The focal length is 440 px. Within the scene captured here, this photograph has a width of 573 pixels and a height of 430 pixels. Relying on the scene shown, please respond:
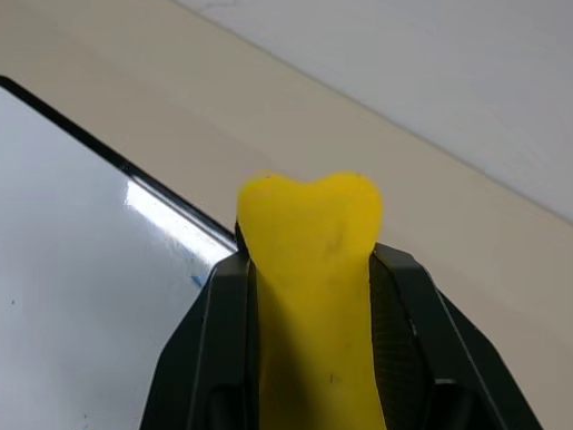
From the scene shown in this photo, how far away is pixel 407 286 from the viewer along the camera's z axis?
0.076m

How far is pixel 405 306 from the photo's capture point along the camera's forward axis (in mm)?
71

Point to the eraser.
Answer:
(315, 289)

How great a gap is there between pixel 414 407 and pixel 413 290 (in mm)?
19

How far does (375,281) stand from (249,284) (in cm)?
2.6

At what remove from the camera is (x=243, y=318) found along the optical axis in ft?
0.226

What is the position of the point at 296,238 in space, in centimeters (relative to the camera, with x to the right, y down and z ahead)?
(0.2, 0.5, 9.2)

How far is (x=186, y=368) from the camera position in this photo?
6.3cm

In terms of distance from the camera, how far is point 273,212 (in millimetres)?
93

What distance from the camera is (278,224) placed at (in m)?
0.092

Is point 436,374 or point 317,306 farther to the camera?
point 317,306

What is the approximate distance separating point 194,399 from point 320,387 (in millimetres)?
35

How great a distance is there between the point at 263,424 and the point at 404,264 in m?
0.041

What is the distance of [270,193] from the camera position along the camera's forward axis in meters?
0.095

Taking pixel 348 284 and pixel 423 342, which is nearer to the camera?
pixel 423 342

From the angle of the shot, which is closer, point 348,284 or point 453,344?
point 453,344

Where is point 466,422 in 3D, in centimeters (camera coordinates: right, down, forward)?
(2.5, 2.9, 6.2)

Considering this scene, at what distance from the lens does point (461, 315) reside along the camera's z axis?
2.88 inches
